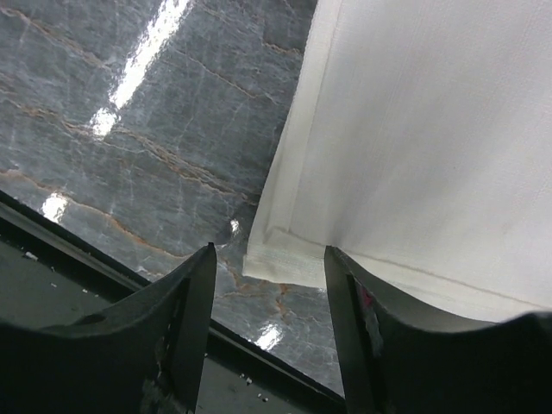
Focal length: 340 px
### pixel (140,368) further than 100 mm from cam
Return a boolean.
false

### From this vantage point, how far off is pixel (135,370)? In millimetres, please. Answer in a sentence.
In camera coordinates, pixel (135,370) has a depth of 62 mm.

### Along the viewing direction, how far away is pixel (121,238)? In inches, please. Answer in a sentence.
Pixel (121,238) is at a depth of 6.2 in.

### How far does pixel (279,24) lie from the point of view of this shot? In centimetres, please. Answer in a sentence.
The z-distance from the camera to pixel (279,24) is 12.1 cm.

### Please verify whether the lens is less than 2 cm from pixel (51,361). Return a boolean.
false

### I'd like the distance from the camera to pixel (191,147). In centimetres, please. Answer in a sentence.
Along the camera's viewing axis, pixel (191,147) is 14.0 cm out.

